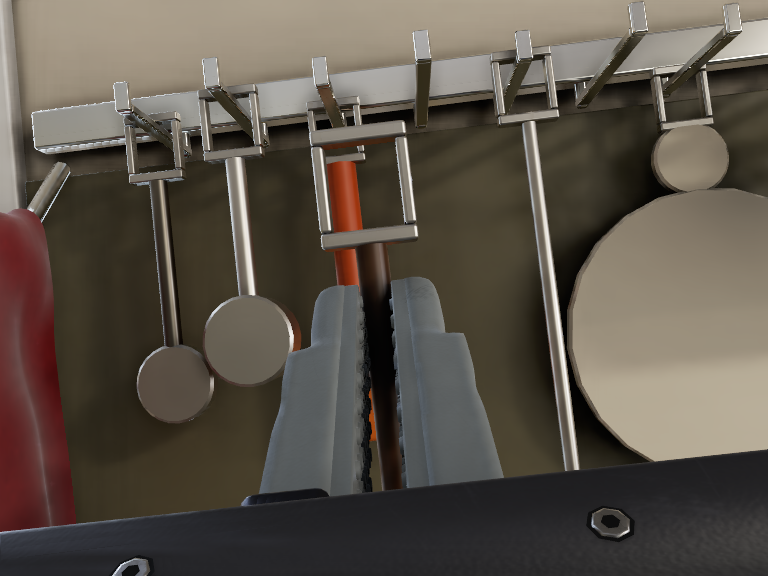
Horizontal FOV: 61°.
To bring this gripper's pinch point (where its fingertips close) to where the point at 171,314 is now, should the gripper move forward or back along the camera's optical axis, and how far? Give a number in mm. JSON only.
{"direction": "forward", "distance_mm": 120}

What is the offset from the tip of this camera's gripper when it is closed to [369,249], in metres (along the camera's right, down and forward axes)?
(-0.002, -0.017, -0.004)

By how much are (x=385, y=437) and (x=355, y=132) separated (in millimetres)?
75

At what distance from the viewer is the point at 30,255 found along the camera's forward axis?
26.9cm

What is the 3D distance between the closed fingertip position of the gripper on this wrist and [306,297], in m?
0.172

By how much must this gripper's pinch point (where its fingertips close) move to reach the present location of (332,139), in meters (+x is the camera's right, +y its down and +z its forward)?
(-0.012, -0.044, -0.002)

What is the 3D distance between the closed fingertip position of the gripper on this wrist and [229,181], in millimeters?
129

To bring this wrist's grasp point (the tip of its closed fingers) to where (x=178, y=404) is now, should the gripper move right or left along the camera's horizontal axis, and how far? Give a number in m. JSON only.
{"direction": "left", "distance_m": 0.087}

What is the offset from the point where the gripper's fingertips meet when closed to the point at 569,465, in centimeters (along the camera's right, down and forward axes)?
(7.3, 6.2, 9.0)

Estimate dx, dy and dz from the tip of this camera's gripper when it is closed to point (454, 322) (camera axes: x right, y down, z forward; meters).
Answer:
(0.036, 0.010, 0.164)

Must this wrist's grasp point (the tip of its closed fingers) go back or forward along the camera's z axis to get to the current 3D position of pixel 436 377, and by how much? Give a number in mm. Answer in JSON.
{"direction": "back", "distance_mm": 46}

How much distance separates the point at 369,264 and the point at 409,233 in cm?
1.2

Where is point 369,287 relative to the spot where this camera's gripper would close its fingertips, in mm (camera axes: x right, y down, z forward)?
(-2, -7, -5)

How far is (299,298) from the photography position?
1.090 feet

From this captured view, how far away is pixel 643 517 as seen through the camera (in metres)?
0.068

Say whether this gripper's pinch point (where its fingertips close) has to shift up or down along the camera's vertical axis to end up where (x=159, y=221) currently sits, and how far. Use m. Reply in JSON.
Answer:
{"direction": "up", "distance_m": 0.036}

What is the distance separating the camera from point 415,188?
1.089ft

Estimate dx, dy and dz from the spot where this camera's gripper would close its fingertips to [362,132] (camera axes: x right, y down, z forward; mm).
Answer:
(-4, -46, -2)

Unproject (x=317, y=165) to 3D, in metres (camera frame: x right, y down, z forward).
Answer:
(-0.016, -0.030, 0.162)
